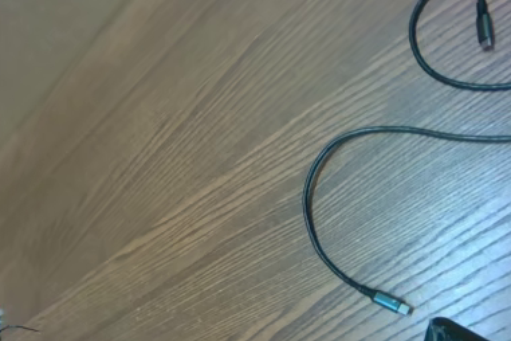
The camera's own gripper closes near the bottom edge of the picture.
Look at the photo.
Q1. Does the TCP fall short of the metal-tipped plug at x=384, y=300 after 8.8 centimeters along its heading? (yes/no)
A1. yes

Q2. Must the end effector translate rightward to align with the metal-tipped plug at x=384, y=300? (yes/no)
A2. yes

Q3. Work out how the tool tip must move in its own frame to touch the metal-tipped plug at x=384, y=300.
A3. 14.0 centimeters to the right / 16.9 centimeters down / 21.2 centimeters forward

